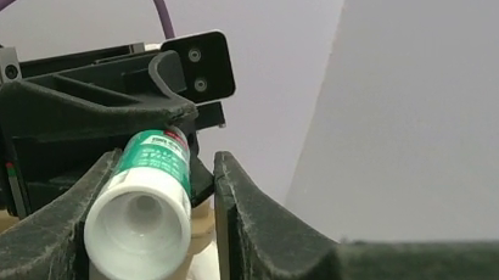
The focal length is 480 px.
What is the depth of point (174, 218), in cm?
9.1
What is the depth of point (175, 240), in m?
0.091
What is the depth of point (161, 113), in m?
0.138
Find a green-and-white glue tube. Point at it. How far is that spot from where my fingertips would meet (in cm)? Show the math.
Where the fingertips would meet: pixel (172, 163), depth: about 14.9 cm
Green-and-white glue tube: pixel (136, 225), depth: about 9.2 cm
Ahead = object depth - fingertip depth = 9.2 - 14.9 = -5.7 cm
Right of the fingertips: about -0.5 cm
Down from the fingertips: about 0.4 cm
Distance = sqrt(ahead^2 + right^2 + down^2) = sqrt((-5.7)^2 + (-0.5)^2 + 0.4^2) = 5.7 cm
